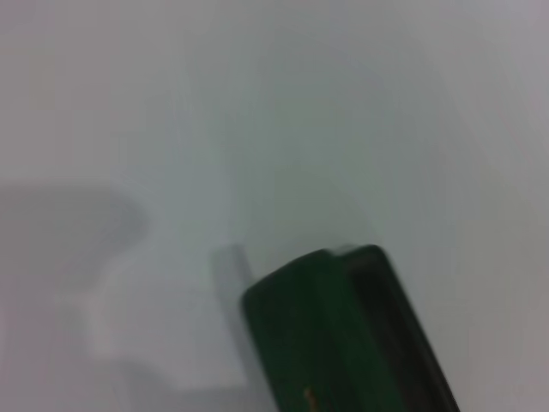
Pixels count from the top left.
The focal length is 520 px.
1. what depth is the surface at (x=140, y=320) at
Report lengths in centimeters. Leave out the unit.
24.6
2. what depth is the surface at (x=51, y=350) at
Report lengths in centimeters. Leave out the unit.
23.7
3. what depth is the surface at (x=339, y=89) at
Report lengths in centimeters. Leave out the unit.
29.8
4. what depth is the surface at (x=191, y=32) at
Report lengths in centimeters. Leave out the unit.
29.2
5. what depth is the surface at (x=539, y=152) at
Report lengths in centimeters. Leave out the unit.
31.0
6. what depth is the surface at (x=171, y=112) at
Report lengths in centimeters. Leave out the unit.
27.7
